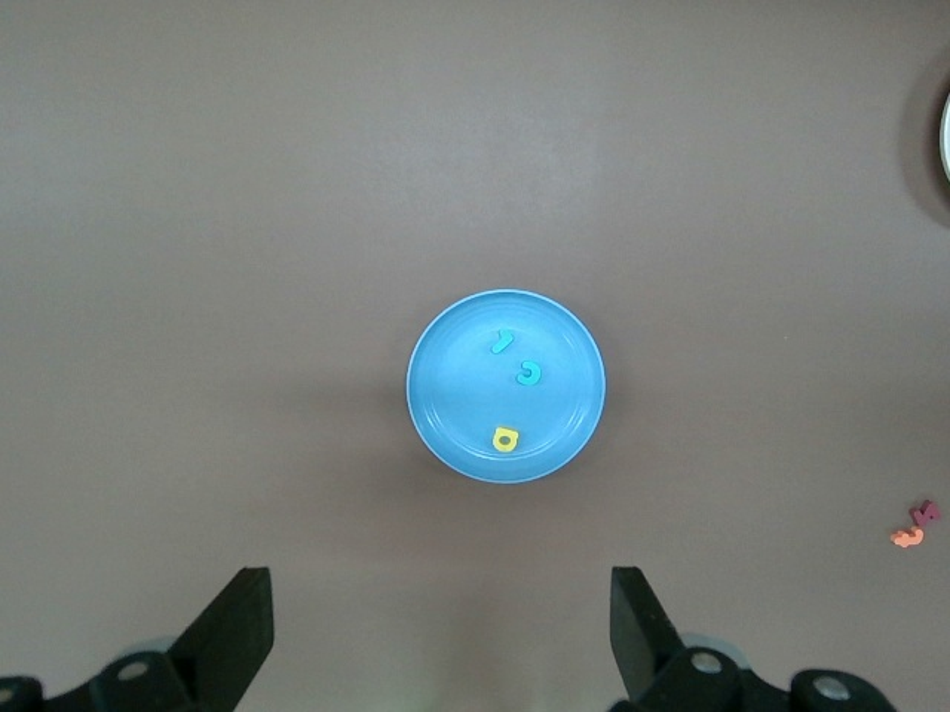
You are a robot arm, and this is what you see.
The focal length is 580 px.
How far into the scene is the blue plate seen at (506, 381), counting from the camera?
approx. 59.1 cm
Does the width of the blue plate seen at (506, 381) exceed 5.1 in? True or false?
true
